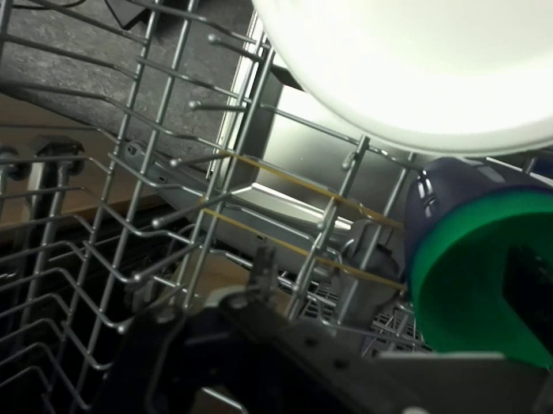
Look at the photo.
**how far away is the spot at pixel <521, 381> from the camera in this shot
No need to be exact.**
0.08 meters.

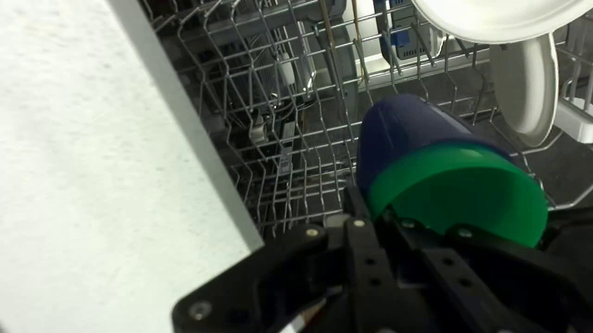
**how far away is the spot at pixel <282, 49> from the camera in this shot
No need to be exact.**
0.45 meters.

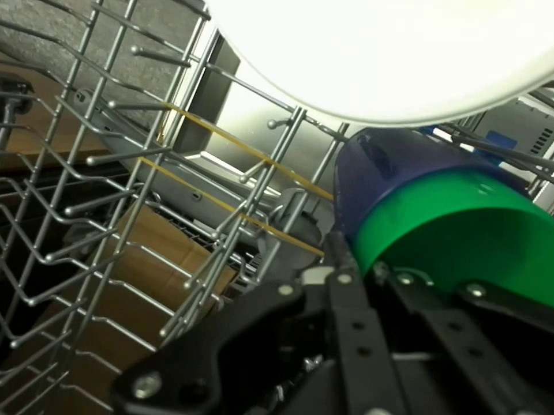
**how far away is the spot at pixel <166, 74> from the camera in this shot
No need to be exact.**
0.85 meters.

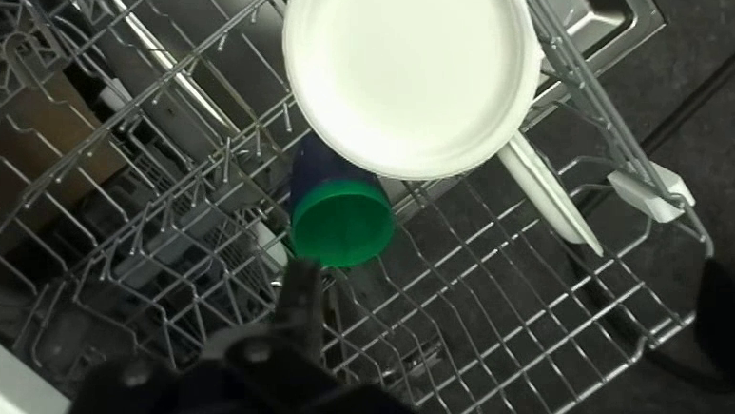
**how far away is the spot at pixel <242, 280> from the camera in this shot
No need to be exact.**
0.63 meters.

